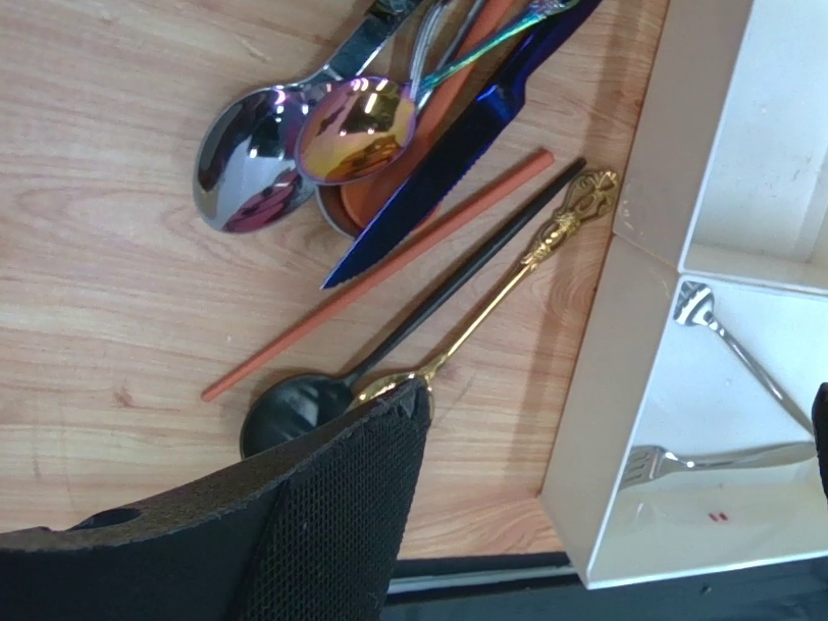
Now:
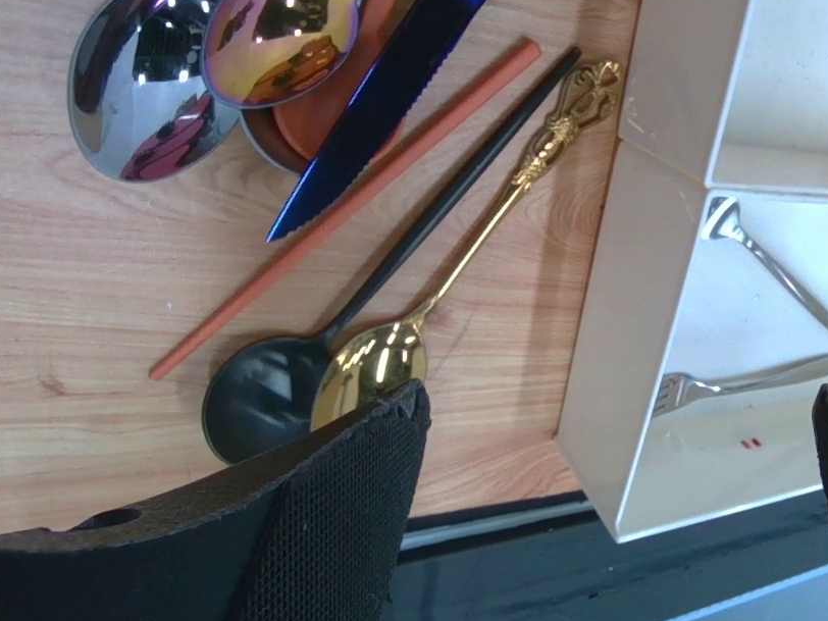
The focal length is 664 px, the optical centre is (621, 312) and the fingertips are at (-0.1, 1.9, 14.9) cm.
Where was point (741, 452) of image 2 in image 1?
[710, 524]
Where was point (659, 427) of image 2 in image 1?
[633, 495]
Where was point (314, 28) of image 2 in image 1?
[383, 128]
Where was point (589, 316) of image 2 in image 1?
[577, 384]
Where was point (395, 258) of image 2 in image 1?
[417, 316]
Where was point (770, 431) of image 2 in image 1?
[738, 511]
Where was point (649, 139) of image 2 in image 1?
[637, 235]
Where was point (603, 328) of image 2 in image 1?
[587, 395]
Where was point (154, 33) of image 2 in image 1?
[267, 124]
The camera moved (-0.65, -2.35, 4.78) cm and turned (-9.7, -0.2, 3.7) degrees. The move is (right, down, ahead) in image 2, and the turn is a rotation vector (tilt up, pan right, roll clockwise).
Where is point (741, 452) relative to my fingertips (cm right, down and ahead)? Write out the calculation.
Match in image 1: (710, 524)
Lens distortion: small
Without the rotation = (710, 524) rotated by (9.7, 0.2, -3.7) degrees = (718, 400)
Parallax in y = 400 - 452 = -52 px
Pixels from centre = 400 - 312 = 88 px
Depth = (focal length · move down - pixels from centre · move ahead) / parallax = (664 · (-2.35) - 88 · 4.78) / (-52) = (-1560.4 - 420.64) / (-52) = -1981.04 / (-52) = 38.1 cm
Right of the camera = (x - centre x) · depth / focal length = (741 - 621) · 38.1 / 664 = 6.9 cm
Down from the camera = (y - centre y) · depth / focal length = (452 - 312) · 38.1 / 664 = 8.0 cm
From the fingertips = (right, down, depth) - fingertips = (6.9, 8.0, 38.1) - (-0.1, 1.9, 14.9) = (7.0, 6.1, 23.2) cm
Between the fingers? no
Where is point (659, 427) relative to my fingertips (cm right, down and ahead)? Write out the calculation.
Match in image 1: (633, 495)
Lens distortion: small
Without the rotation = (633, 495) rotated by (9.7, 0.2, -3.7) degrees = (643, 377)
Parallax in y = 377 - 427 = -50 px
Pixels from centre = 377 - 312 = 65 px
Depth = (focal length · move down - pixels from centre · move ahead) / parallax = (664 · (-2.35) - 65 · 4.78) / (-50) = (-1560.4 - 310.7) / (-50) = -1871.1 / (-50) = 37.4 cm
Right of the camera = (x - centre x) · depth / focal length = (659 - 621) · 37.4 / 664 = 2.1 cm
Down from the camera = (y - centre y) · depth / focal length = (427 - 312) · 37.4 / 664 = 6.5 cm
From the fingertips = (right, down, depth) - fingertips = (2.1, 6.5, 37.4) - (-0.1, 1.9, 14.9) = (2.2, 4.6, 22.5) cm
Between the fingers? no
